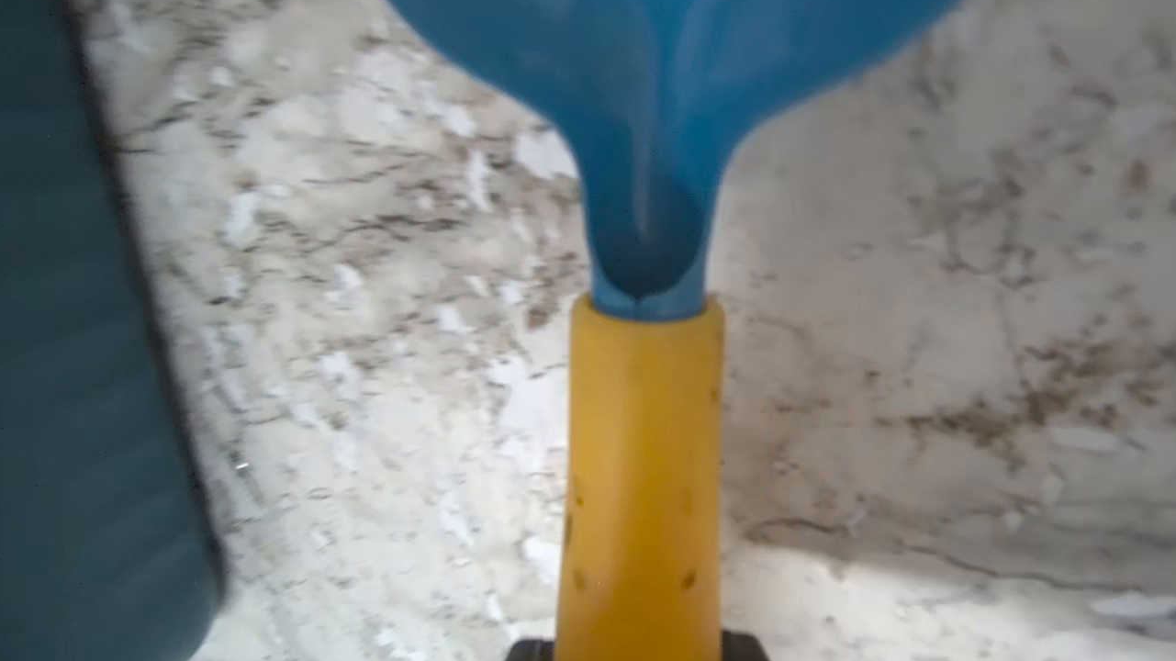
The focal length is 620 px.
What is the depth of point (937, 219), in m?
0.085
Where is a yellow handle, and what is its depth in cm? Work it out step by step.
Pixel: (634, 659)
Endpoints: (560, 590), (718, 592)
Apparent size = √((718 − 560)² + (592 − 590)²) = 158 px
Actual size ≈ 1.9 cm
Distance = focal length × actual size / apparent size = 620 × 1.9 / 158 = 7.5 cm
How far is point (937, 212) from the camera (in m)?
0.085
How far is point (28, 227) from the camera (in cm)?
13.4
